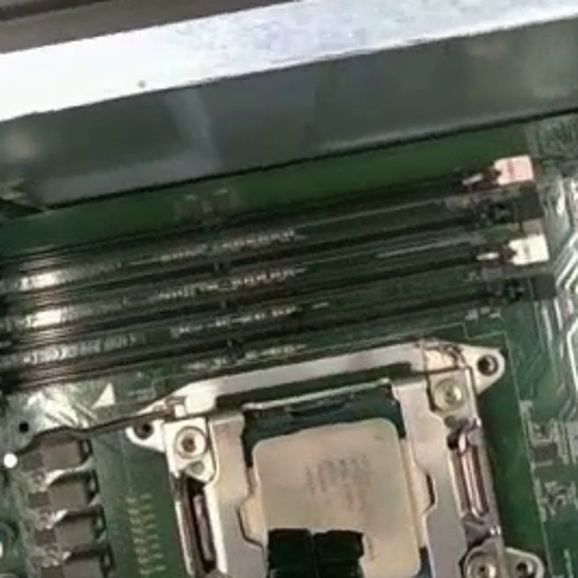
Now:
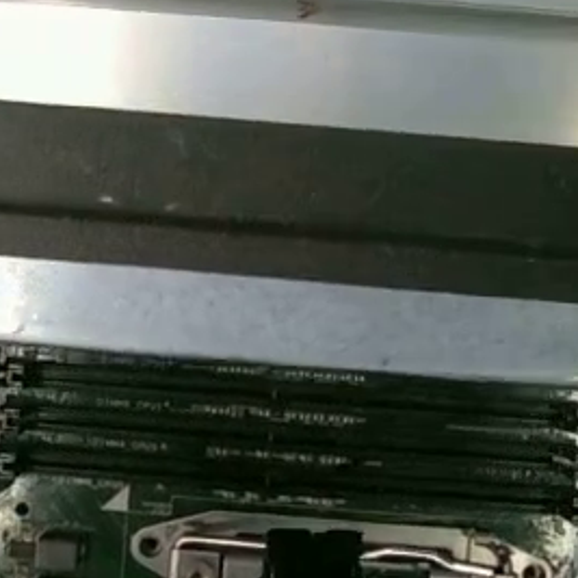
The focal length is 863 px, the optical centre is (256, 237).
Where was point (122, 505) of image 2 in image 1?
[110, 399]
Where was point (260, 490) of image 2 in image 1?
[228, 353]
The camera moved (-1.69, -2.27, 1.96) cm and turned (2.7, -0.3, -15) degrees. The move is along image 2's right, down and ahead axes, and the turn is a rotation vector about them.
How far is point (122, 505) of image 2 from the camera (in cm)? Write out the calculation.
Same point in image 1: (110, 399)
Lens distortion: small
With the camera's turn undone = (110, 399) rotated by (-2.7, 0.3, 15) degrees = (71, 398)
Parallax in y = 398 - 505 = -107 px
Pixels from centre = 398 - 237 = 161 px
Depth = (focal length * move down - pixels from centre * move ahead) / parallax = (863 * (-2.27) - 161 * 1.96) / (-107) = (-1959.01 - 315.56) / (-107) = -2274.57 / (-107) = 21.3 cm
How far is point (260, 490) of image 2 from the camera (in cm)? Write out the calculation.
Same point in image 1: (228, 353)
Lens distortion: small
With the camera's turn undone = (228, 353) rotated by (-2.7, 0.3, 15) degrees = (198, 383)
Parallax in y = 383 - 490 = -107 px
Pixels from centre = 383 - 237 = 146 px
Depth = (focal length * move down - pixels from centre * move ahead) / parallax = (863 * (-2.27) - 146 * 1.96) / (-107) = (-1959.01 - 286.16) / (-107) = -2245.17 / (-107) = 21.0 cm
